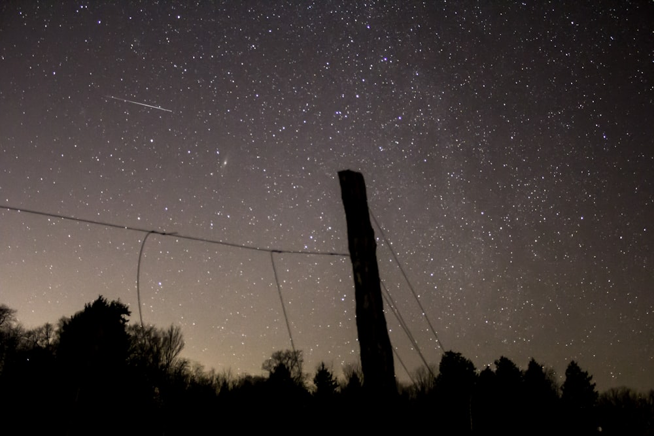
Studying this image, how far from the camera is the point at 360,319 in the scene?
211 inches

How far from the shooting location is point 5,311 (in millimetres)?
53562

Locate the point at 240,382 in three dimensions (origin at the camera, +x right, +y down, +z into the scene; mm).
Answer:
(-5309, 10173, 28109)

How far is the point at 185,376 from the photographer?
3472cm

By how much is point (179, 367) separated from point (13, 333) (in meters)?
25.2

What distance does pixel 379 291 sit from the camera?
5.50 meters

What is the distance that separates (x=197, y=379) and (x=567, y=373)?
112 ft

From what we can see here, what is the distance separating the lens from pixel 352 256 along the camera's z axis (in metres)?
5.60

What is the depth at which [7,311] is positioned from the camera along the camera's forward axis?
177 feet

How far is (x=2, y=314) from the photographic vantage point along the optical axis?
173 ft

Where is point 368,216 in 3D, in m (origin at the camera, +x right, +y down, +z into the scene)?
(0.53, -0.02, 5.76)

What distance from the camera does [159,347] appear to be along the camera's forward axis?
41.1 meters

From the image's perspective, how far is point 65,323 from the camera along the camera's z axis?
48.5ft

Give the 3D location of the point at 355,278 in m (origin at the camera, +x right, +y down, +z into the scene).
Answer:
(0.34, 0.74, 5.52)
